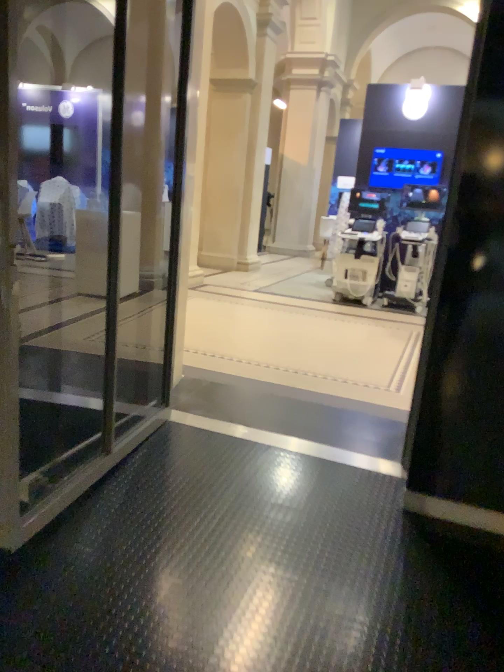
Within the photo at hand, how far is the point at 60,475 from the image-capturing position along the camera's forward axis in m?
2.36

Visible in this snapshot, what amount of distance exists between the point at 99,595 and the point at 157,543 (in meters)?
0.32

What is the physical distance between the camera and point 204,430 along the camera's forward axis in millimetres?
3123

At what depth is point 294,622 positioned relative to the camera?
6.02 ft

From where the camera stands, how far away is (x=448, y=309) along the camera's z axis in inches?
92.6

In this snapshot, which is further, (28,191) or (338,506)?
(338,506)

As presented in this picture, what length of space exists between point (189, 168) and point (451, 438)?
2.00 m

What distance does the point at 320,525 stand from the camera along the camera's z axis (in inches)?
92.6

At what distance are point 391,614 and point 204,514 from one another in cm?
84

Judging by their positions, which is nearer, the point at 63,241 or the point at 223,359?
the point at 63,241

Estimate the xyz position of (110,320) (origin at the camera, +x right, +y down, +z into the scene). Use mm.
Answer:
(-622, -37, 2449)

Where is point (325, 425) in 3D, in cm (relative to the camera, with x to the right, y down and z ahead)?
(45, 58, 332)

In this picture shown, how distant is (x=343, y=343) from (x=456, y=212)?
273 cm

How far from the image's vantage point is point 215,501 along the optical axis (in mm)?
2455

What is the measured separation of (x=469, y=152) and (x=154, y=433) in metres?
2.04

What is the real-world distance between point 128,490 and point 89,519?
24cm

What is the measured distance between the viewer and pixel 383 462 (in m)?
2.91

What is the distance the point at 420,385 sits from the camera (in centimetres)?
260

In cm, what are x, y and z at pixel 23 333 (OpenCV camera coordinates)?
(-74, 2, 180)

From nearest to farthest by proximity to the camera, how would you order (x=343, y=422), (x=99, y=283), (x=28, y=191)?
1. (x=28, y=191)
2. (x=99, y=283)
3. (x=343, y=422)

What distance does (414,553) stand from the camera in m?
2.21

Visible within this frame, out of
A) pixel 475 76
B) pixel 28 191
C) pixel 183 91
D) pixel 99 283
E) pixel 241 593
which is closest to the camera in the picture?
pixel 28 191

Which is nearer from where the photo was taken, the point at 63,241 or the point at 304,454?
the point at 63,241
